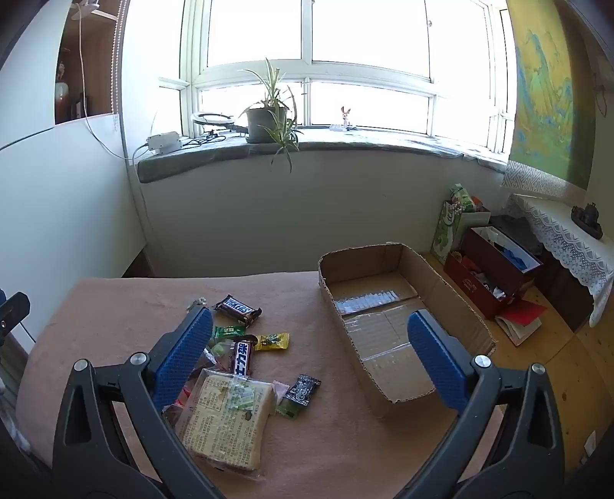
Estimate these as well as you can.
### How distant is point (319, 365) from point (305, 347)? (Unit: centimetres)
3.5 cm

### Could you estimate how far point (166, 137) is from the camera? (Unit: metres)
0.661 m

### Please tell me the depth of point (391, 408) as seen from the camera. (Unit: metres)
0.172 m

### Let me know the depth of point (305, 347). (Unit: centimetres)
29.7 cm

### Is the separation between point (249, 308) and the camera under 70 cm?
Yes

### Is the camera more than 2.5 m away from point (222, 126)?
No

